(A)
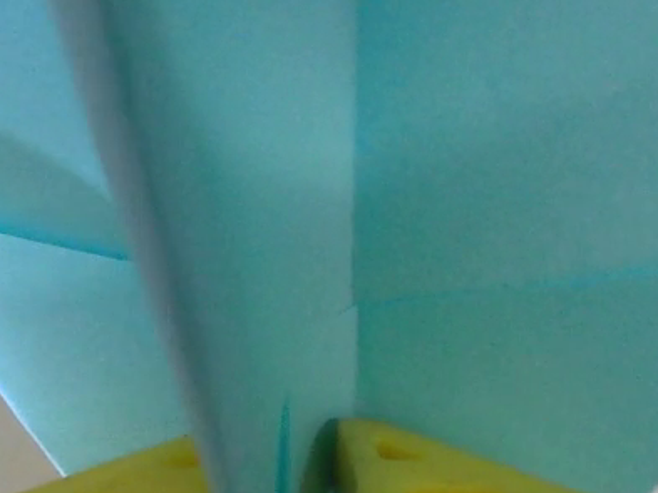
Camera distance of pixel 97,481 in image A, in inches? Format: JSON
{"result_in": 2.8}
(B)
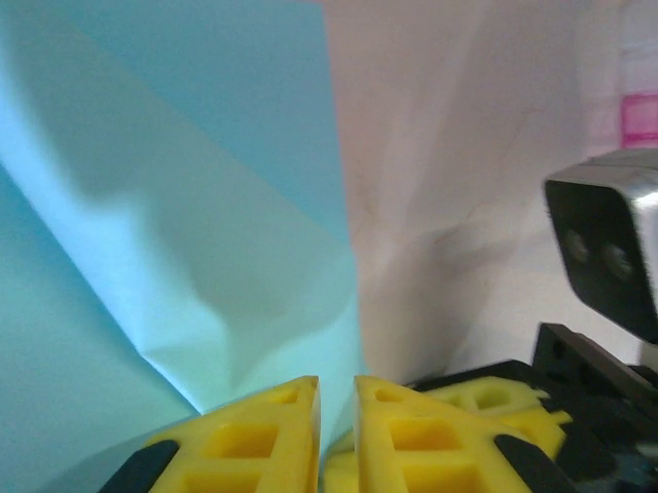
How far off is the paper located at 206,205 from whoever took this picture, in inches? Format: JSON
{"result_in": 3.3}
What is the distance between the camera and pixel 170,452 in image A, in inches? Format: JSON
{"result_in": 3.1}
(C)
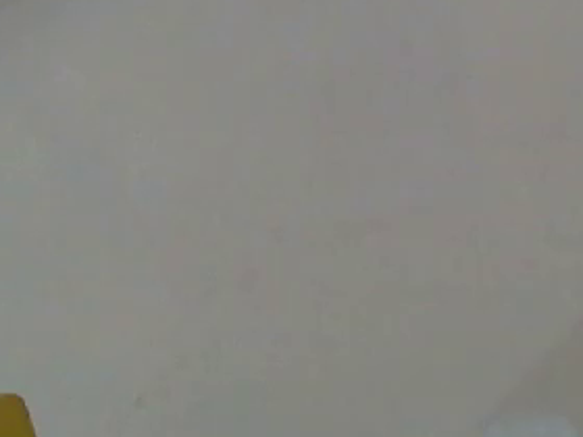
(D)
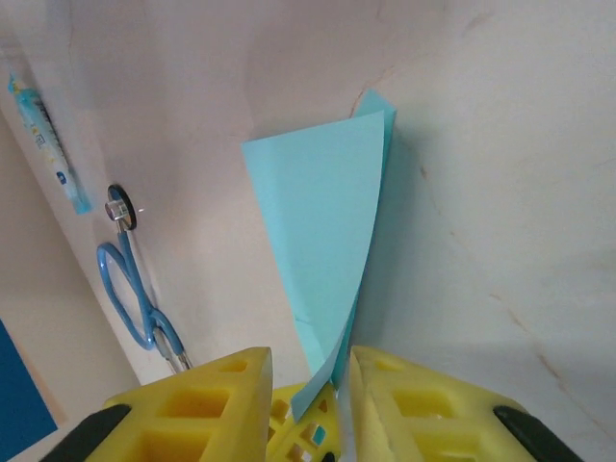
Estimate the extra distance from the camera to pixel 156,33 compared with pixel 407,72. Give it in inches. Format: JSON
{"result_in": 3.7}
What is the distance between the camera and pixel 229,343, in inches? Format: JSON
{"result_in": 11.8}
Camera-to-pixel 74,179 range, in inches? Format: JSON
{"result_in": 17.7}
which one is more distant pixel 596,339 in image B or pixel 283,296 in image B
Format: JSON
{"result": "pixel 596,339 in image B"}
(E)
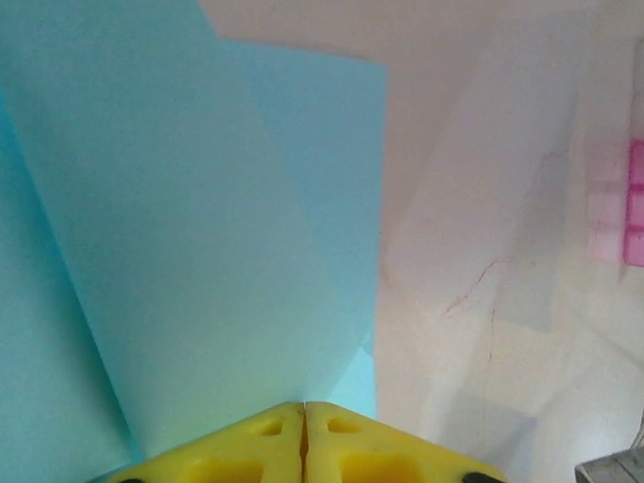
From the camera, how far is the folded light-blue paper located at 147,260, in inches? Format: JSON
{"result_in": 2.7}
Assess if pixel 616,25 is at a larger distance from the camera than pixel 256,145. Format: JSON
{"result": true}
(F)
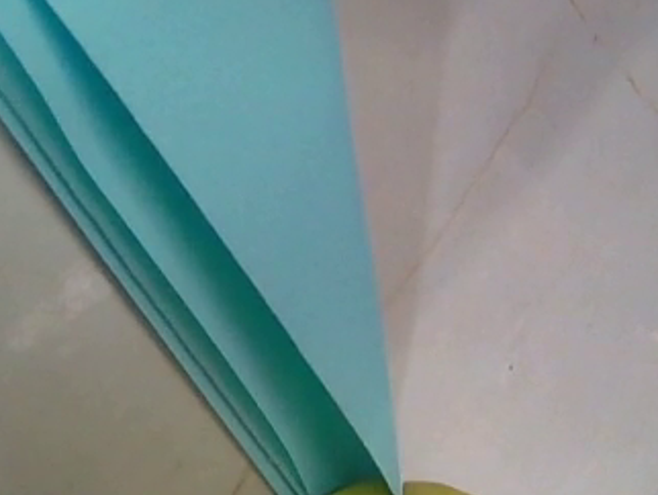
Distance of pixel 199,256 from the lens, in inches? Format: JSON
{"result_in": 2.9}
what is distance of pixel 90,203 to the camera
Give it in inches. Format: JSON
{"result_in": 2.7}
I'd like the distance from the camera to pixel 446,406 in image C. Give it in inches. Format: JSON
{"result_in": 6.4}
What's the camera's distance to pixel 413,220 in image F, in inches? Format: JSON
{"result_in": 3.8}
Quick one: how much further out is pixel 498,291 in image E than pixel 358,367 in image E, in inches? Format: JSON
{"result_in": 2.3}
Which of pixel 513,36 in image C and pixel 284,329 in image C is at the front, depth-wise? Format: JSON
{"result": "pixel 284,329 in image C"}
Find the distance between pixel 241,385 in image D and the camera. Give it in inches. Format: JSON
{"result_in": 2.8}
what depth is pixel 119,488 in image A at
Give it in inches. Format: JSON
{"result_in": 2.8}
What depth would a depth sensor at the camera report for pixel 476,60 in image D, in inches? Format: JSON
{"result_in": 4.0}
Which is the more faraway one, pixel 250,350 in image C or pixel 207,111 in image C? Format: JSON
{"result": "pixel 207,111 in image C"}
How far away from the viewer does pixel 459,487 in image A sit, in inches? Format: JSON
{"result_in": 2.9}
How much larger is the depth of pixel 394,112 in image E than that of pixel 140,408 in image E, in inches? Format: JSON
{"result_in": 1.5}
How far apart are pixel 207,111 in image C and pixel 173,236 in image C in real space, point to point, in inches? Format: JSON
{"result_in": 1.5}
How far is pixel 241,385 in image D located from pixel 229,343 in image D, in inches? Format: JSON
{"result_in": 9.5}
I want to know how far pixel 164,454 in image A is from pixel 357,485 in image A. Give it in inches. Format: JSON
{"result_in": 0.9}
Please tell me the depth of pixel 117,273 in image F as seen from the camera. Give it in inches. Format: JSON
{"result_in": 2.8}
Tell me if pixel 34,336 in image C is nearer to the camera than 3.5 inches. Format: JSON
{"result": false}
